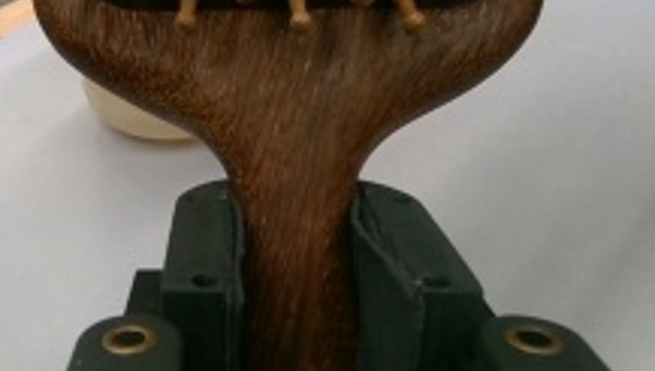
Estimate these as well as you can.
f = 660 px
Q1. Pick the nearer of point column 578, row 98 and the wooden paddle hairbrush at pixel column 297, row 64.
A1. the wooden paddle hairbrush at pixel column 297, row 64

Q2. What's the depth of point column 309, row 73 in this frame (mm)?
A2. approximately 87 mm

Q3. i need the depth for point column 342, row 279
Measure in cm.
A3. approximately 8.8 cm

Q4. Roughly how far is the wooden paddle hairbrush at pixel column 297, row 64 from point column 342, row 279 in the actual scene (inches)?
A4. approximately 1.1 in

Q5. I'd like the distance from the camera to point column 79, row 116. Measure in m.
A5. approximately 0.327 m

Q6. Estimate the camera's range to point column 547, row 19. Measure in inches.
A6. approximately 14.1 in

